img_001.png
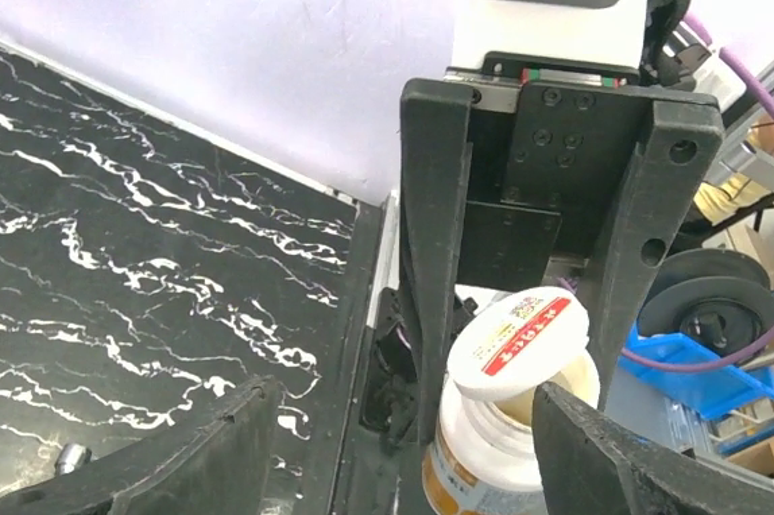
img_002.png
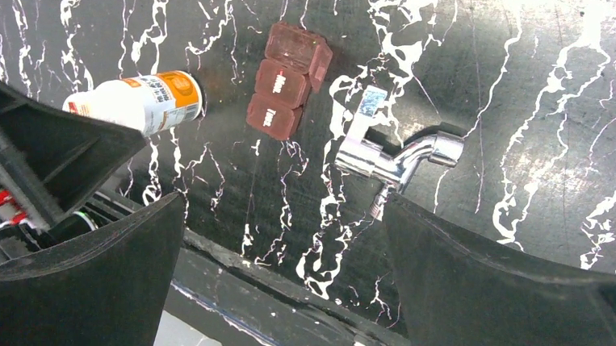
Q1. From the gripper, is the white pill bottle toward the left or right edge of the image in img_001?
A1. right

